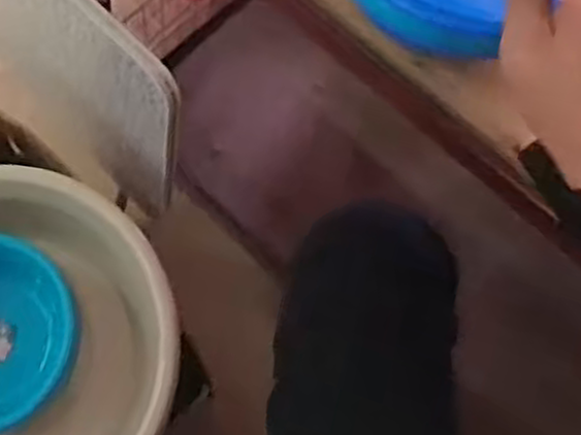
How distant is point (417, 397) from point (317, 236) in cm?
15.3

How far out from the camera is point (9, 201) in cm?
85.4

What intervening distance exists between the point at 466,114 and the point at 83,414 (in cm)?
53.6

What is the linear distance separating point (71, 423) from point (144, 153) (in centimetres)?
30.3

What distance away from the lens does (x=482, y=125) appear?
1.882 ft

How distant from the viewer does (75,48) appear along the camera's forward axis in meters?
0.79

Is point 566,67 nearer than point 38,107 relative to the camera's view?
Yes

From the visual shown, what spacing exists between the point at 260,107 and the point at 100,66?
1.541 ft

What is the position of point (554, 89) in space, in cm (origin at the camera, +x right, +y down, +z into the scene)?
(12.7, -6.5, 41.4)

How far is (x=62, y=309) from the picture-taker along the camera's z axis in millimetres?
806

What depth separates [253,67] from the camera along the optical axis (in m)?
1.19

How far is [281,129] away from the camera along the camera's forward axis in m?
1.23

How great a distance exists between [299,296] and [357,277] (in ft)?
0.17

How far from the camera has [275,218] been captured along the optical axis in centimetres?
125.3

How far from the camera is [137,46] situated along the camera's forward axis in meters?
0.71

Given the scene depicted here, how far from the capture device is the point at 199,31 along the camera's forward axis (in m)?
1.26

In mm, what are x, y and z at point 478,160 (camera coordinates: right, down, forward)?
(127, -42, 587)

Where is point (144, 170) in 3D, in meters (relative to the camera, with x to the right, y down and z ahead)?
(-0.164, -0.052, 0.885)

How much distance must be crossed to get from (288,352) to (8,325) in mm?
324
